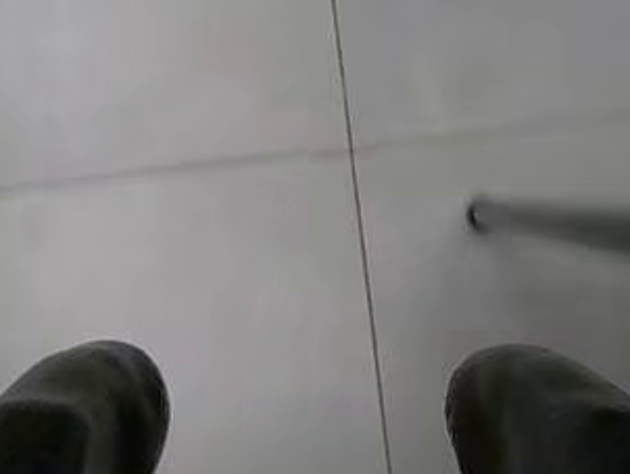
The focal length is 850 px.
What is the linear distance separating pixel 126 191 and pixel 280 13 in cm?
19.7

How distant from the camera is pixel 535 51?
2.360 feet

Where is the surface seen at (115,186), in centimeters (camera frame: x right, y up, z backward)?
(-16.6, 4.1, -69.4)

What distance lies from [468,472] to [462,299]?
1.909 feet

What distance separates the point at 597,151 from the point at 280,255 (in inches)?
10.59

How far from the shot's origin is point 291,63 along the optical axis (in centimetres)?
71.3

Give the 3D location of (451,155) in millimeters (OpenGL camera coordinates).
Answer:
(109, 65, -704)

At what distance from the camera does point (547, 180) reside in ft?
2.31

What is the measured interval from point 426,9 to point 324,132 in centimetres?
13.4

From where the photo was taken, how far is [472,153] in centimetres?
70.5

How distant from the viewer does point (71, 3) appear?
720 millimetres

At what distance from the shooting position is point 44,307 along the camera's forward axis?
677mm

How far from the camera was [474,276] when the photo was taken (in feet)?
2.26

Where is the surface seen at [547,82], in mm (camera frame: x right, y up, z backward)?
(188, 125, -715)

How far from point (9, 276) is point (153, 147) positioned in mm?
160

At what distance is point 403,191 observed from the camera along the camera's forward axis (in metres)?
0.70

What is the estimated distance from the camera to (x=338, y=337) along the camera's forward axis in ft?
2.22

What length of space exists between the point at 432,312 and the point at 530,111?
0.18 meters
